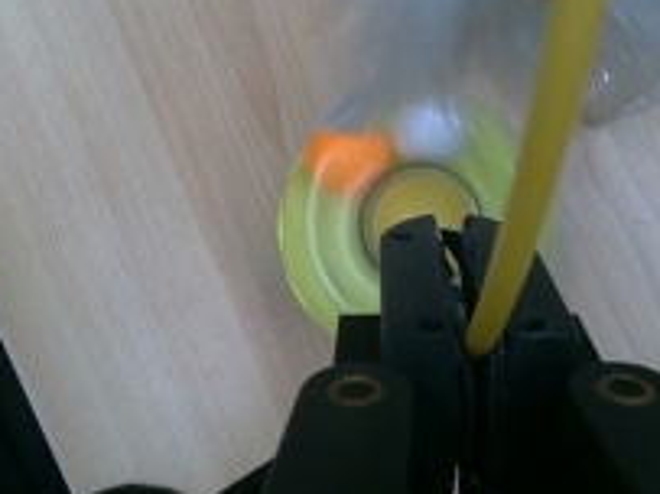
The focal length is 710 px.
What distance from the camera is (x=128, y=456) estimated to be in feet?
0.903

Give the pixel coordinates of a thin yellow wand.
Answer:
(551, 79)

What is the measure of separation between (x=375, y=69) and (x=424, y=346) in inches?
7.75

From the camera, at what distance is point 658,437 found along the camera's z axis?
6.1 centimetres

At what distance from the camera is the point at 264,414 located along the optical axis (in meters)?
0.273

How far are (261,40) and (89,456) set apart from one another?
168 mm

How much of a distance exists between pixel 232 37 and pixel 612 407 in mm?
224

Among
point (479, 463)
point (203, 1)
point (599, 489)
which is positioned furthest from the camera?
point (203, 1)

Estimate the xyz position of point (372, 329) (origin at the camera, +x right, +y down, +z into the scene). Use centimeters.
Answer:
(0.6, 1.1, 9.4)

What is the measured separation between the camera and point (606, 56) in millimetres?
259

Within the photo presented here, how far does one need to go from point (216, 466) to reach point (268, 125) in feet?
0.427

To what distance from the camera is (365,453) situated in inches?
2.48

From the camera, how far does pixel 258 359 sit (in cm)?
27.1

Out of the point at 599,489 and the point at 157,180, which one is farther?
the point at 157,180

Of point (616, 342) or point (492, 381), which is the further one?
point (616, 342)

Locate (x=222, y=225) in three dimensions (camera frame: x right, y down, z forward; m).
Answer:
(-0.039, -0.008, 0.267)

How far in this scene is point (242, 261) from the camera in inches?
10.54

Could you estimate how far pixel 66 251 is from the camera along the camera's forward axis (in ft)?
0.880

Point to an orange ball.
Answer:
(346,154)
